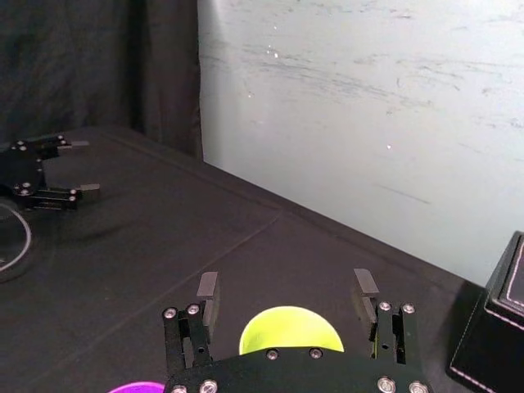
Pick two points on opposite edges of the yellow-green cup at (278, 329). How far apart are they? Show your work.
Real span ≈ 6.6 cm
Endpoints: (243, 331), (334, 328)
Span in pixels = sqrt((334 - 243)^2 + (331 - 328)^2) = 91 px
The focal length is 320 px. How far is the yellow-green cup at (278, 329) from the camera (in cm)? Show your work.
Distance = focal length * real span / span in pixels = 320 * 6.6 / 91 = 23.2 cm
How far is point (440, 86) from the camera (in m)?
0.557
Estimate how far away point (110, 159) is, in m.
0.636
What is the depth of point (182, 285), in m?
0.359
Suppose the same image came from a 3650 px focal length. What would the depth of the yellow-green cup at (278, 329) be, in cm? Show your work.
Distance = focal length * real span / span in pixels = 3650 * 6.6 / 91 = 264.7 cm
